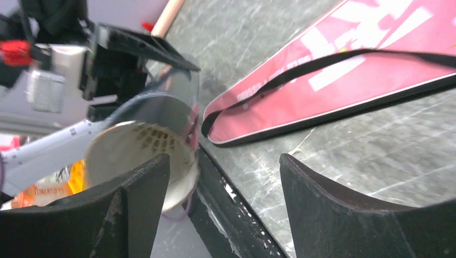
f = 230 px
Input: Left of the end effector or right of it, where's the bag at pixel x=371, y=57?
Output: right
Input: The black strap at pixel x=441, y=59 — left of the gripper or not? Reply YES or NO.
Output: NO
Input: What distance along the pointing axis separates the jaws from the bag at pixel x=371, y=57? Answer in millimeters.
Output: 216 millimeters
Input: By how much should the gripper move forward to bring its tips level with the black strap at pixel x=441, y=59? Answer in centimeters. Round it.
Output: 17 centimeters
